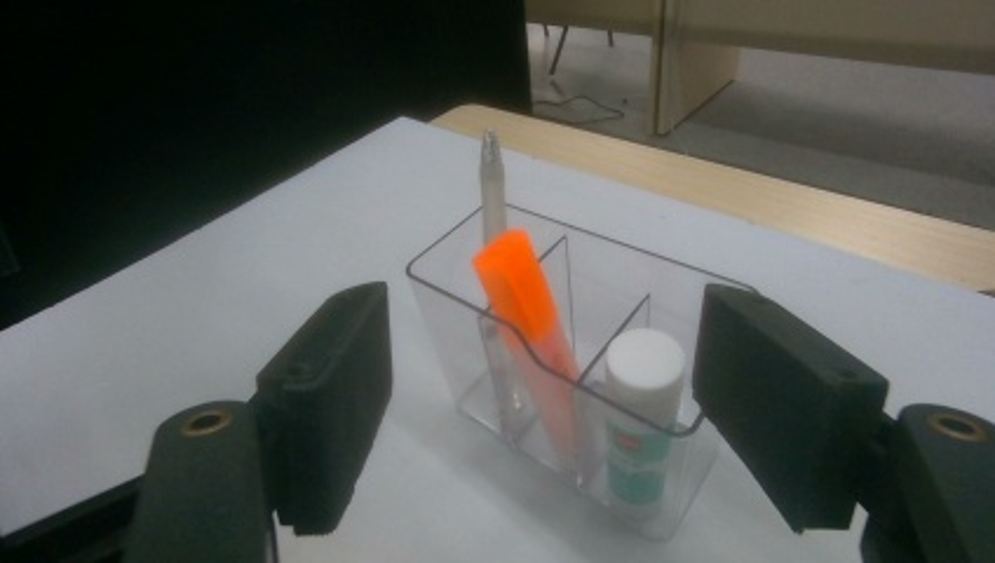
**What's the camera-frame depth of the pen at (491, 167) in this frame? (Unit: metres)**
0.234

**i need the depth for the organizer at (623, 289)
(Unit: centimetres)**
22.2

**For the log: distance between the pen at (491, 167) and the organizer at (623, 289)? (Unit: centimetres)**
8.1

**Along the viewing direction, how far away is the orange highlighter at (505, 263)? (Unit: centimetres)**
18.7

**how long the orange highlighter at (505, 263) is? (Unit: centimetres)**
8.4

